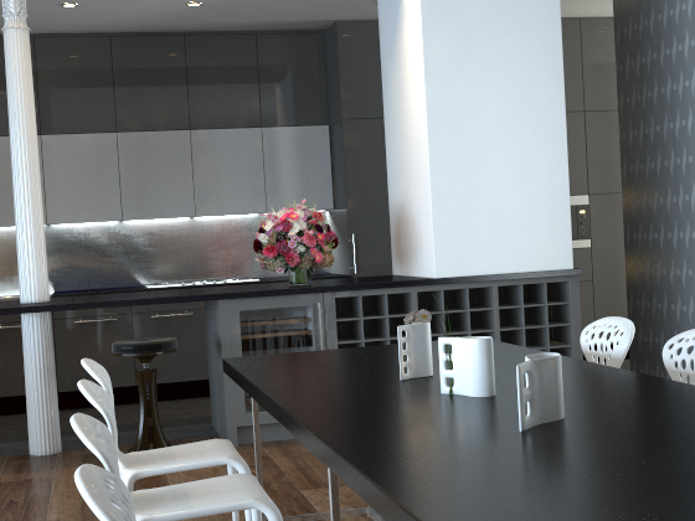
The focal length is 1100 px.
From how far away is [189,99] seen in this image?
9.16 m

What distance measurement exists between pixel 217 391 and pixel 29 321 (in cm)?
124

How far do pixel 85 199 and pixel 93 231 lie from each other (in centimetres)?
45

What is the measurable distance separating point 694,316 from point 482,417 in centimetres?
484

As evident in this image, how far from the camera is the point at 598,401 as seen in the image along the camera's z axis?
3.08 m

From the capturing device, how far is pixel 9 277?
9208mm

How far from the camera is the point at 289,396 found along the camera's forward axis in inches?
139

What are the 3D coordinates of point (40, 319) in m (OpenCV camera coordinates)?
(-1.87, 0.36, 6.72)

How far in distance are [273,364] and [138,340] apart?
7.22ft

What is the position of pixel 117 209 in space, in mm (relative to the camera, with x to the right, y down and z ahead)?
(-1886, -420, 9038)

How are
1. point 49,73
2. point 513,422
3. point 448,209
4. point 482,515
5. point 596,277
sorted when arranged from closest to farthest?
point 482,515 → point 513,422 → point 448,209 → point 49,73 → point 596,277

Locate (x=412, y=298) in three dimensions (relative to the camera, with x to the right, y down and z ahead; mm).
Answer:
(408, 238, 6879)

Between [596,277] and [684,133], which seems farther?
[596,277]

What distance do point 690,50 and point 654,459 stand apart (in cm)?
548

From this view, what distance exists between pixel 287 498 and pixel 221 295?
1675 millimetres

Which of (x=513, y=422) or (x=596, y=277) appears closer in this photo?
(x=513, y=422)

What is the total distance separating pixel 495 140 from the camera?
6.95 meters

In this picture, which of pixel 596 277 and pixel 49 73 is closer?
pixel 49 73

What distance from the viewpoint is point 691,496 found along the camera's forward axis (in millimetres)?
1972

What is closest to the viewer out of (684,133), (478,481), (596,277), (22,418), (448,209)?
(478,481)

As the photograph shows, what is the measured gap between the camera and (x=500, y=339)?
7332 millimetres

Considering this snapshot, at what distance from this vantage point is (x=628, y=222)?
8177 mm

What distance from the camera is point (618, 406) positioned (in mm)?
2981
